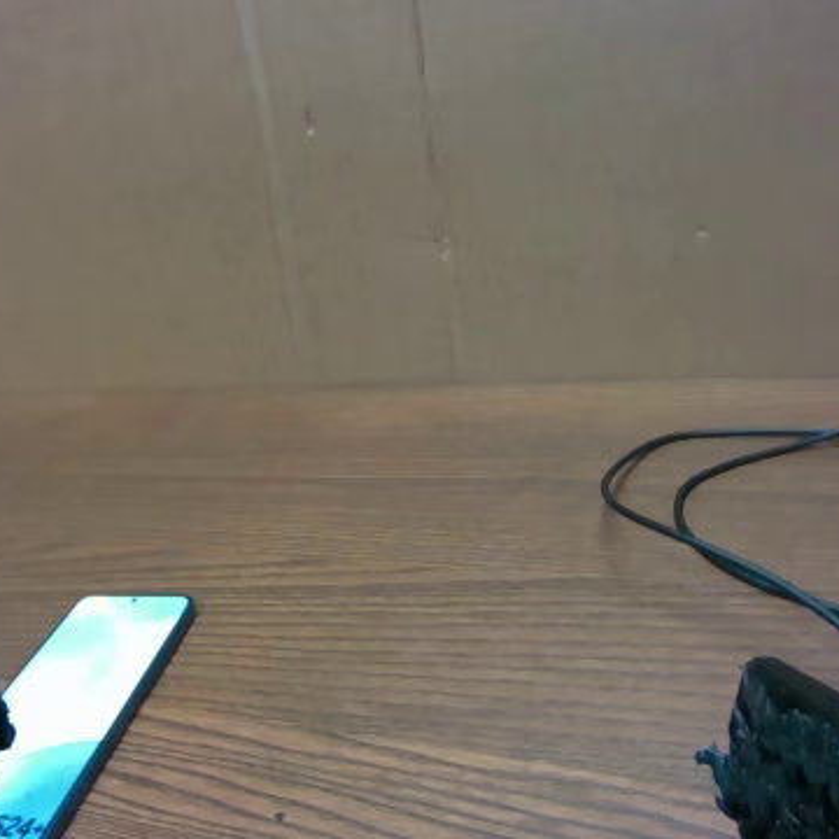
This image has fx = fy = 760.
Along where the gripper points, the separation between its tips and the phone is 20.8 cm.
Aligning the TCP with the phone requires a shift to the left.
